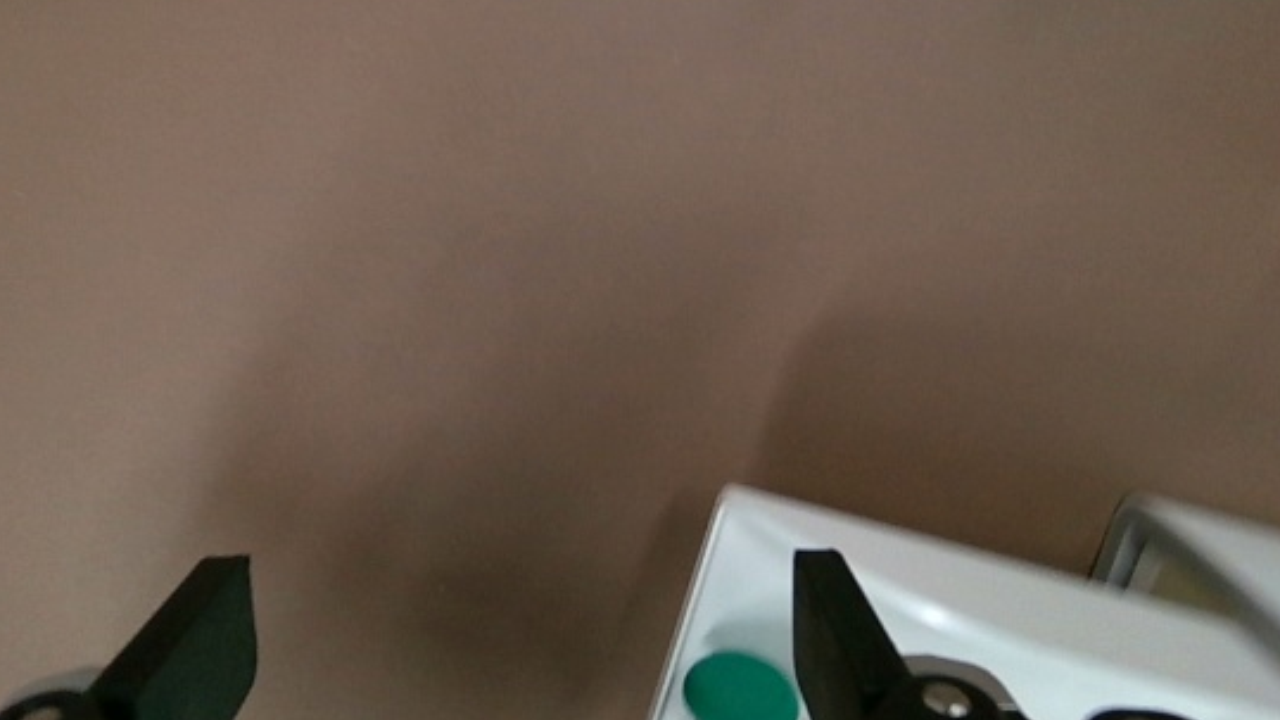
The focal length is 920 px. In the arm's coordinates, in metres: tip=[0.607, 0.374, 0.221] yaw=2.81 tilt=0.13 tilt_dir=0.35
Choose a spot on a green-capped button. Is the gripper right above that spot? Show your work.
Green-capped button: pixel (739, 699)
Where the gripper would land: (609, 272)
Gap right in the picture ~ 0.048 m
Gap up in the picture ~ -0.119 m
Picture right, in the arm's axes = (cos(yaw), sin(yaw)) = (cos(2.81), sin(2.81)) = (-0.946, 0.326)
Picture up, in the arm's axes = (-sin(yaw), cos(yaw)) = (-0.326, -0.946)
Move = gap right * picture right + gap up * picture up = 0.048 * (-0.946, 0.326) + (-0.119) * (-0.326, -0.946) = (-0.007, 0.128) m
Target = tip + move = (0.607, 0.374) + (-0.007, 0.128) = (0.600, 0.502) m
Length of the move = sqrt((-0.007)**2 + 0.128**2) = 0.128 m
Lined up (within 0.02 m)? 0.128 >= 0.02, so no
